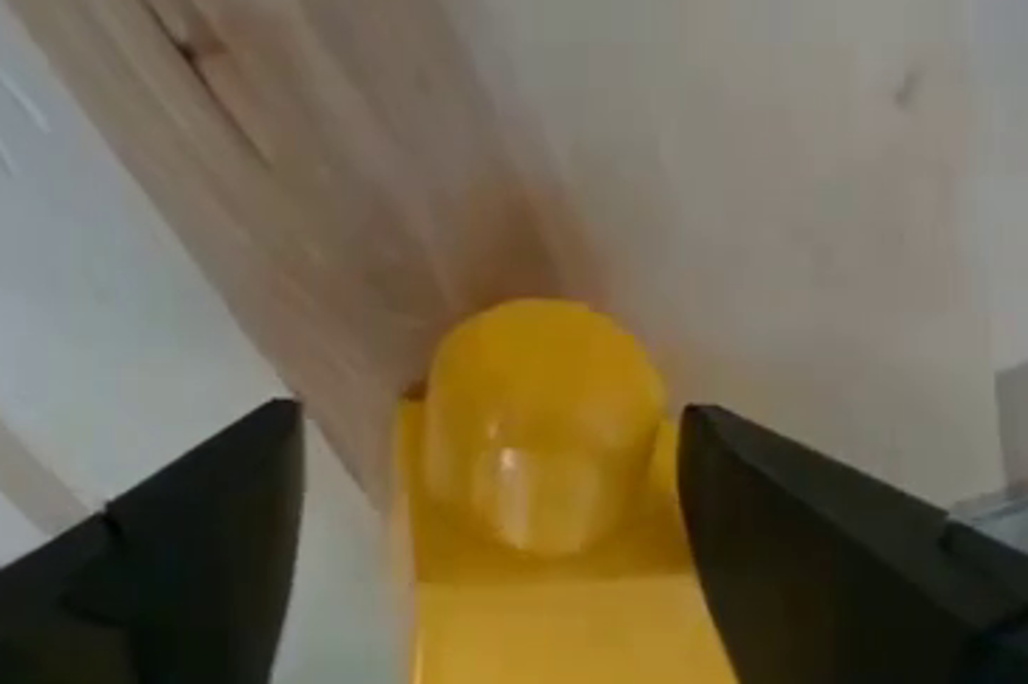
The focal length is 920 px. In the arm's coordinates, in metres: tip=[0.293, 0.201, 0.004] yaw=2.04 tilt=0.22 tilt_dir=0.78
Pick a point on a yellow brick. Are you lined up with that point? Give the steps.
Yellow brick: pixel (550, 533)
Where the gripper would land: (495, 437)
Gap right in the picture ≈ 0.004 m
Gap up in the picture ≈ -0.004 m
Picture right, in the arm's axes = (cos(yaw), sin(yaw)) = (cos(2.04), sin(2.04)) = (-0.452, 0.892)
Picture up, in the arm's axes = (-sin(yaw), cos(yaw)) = (-0.892, -0.452)
Move = gap right × picture right + gap up × picture up = 0.004 × (-0.452, 0.892) + (-0.004) × (-0.892, -0.452) = (0.002, 0.005) m
Goal = tip + move = (0.293, 0.201) + (0.002, 0.005) = (0.295, 0.206) m
Length of the move = √(0.002² + 0.005²) = 0.005 m
Lined up (within 0.02 m)? 0.005 < 0.02, so yes
